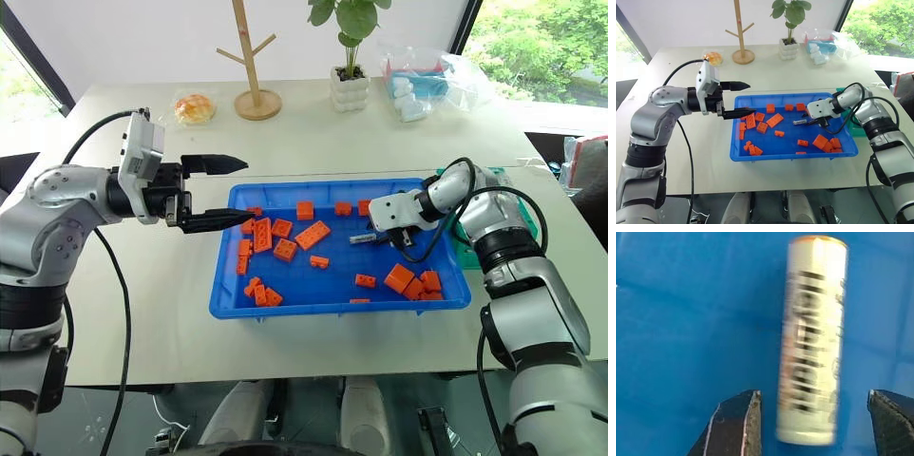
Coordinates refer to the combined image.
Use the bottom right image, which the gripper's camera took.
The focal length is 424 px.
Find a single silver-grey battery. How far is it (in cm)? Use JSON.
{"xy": [811, 344], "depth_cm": 10.6}
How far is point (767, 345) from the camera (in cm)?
11.4
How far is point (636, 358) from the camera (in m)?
0.107
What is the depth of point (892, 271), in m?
0.124
